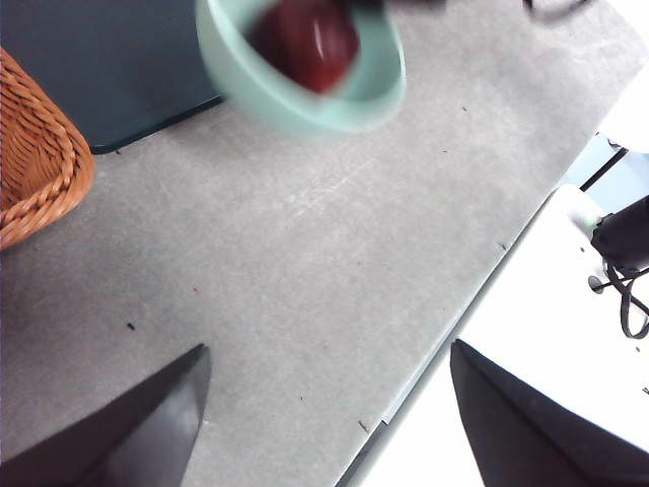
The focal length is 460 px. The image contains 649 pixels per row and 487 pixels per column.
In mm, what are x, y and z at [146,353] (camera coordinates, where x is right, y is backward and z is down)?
(-109, -271, 64)

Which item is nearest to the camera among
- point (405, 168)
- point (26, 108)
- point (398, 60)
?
point (26, 108)

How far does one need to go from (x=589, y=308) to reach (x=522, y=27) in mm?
393

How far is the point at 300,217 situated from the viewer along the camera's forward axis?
0.35 meters

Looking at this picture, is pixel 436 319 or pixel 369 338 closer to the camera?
pixel 369 338

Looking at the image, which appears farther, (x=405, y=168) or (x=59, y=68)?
(x=405, y=168)

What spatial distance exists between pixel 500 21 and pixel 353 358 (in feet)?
1.65

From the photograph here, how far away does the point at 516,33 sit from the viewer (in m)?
0.60

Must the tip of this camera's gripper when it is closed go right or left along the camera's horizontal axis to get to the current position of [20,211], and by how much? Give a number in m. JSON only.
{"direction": "left", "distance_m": 0.146}

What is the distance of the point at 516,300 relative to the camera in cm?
40.3

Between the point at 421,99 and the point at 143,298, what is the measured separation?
0.33m

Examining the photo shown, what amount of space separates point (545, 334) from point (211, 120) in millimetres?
330

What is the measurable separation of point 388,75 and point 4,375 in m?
0.29

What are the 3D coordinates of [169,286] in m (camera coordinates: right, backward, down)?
(-0.103, -0.292, 0.027)

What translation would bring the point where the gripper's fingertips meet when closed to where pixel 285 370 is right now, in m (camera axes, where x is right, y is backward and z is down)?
(-0.031, -0.176, 0.053)

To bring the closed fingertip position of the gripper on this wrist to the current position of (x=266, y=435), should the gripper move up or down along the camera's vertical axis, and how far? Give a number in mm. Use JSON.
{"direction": "down", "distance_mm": 86}

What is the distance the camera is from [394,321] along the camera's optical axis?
13.69 inches

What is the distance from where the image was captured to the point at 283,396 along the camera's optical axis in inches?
11.50

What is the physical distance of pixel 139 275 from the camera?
28.8cm

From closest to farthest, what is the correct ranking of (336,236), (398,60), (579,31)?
(398,60), (336,236), (579,31)

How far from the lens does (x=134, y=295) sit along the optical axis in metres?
0.28

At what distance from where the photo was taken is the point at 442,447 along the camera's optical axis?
12.54 inches

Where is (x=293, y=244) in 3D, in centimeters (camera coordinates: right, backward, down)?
(-2.9, -34.1, 0.0)

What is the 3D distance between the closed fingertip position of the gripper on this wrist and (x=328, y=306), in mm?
208

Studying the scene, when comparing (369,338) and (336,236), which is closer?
(369,338)

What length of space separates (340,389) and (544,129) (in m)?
0.40

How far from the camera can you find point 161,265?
0.30 m
